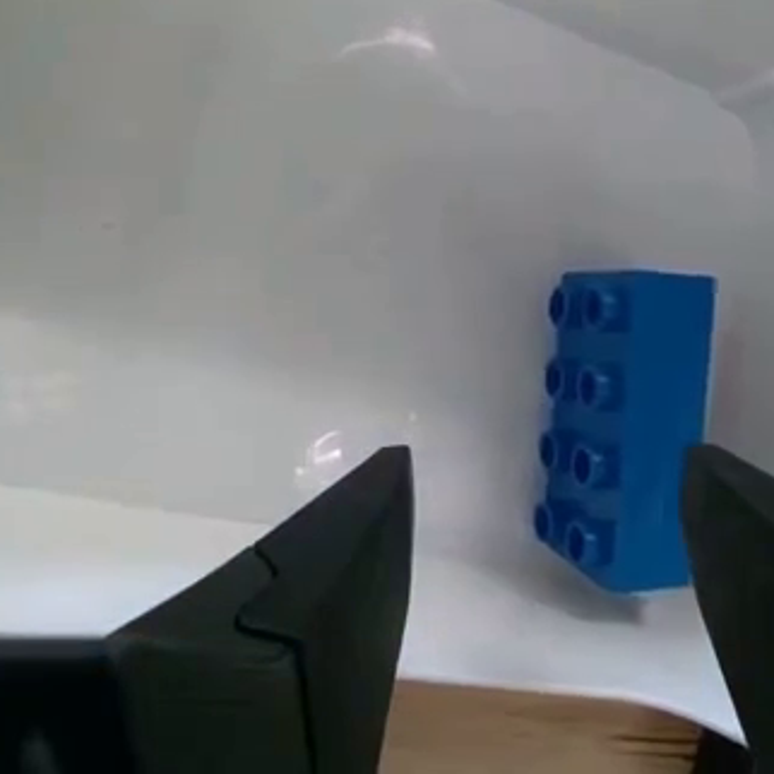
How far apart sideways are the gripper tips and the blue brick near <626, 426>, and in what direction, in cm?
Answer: 2.0 to the right
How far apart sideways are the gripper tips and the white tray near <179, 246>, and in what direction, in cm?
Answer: 7.3 to the left
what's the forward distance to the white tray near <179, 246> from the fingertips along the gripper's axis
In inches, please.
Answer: 2.4
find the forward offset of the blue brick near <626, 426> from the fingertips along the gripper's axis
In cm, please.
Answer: 5.0
